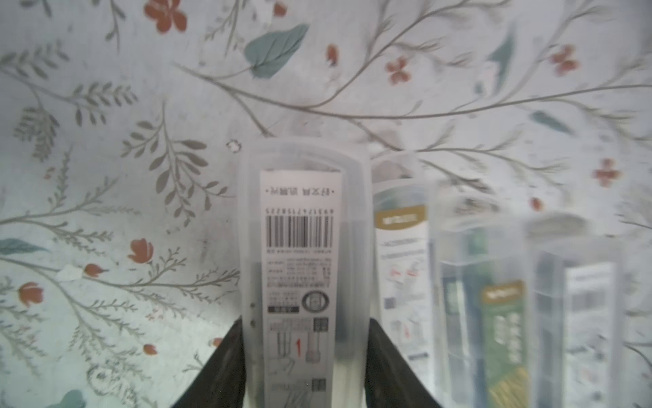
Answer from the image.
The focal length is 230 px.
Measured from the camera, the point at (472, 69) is 0.108 m away.
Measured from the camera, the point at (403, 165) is 0.112 m away.
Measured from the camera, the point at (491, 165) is 0.113 m away.
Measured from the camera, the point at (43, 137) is 0.102 m away.
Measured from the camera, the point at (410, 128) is 0.110 m away.
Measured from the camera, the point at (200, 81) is 0.103 m away.
